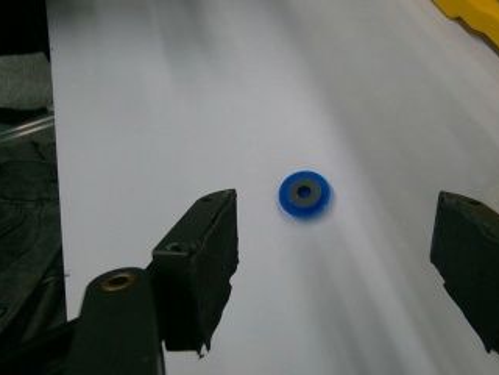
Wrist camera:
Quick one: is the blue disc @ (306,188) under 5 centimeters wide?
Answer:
Yes.
